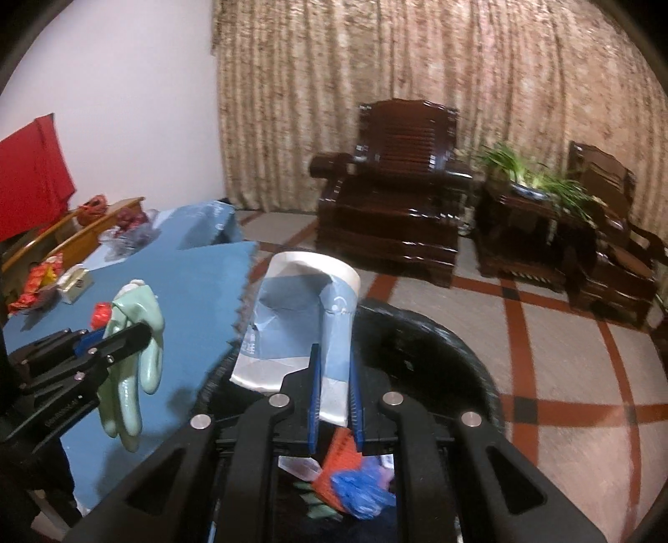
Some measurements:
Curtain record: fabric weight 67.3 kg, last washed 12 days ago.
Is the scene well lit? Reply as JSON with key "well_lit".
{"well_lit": true}

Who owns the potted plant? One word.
Unknown

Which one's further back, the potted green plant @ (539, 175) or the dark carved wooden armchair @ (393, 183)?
the dark carved wooden armchair

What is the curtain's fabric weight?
The curtain's fabric weight is 67.3 kg.

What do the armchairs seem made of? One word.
Wood

